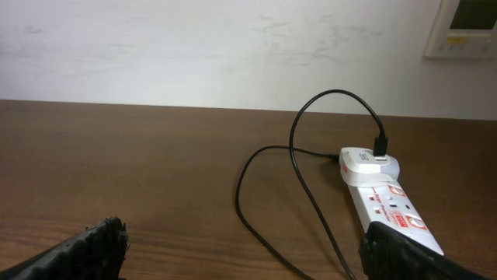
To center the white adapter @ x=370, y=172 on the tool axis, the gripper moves 16.1 centimetres to the right and 10.4 centimetres down.
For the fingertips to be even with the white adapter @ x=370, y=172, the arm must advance 21.1 centimetres.
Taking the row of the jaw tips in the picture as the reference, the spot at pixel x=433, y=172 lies above it.
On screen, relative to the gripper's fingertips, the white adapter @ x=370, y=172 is higher.
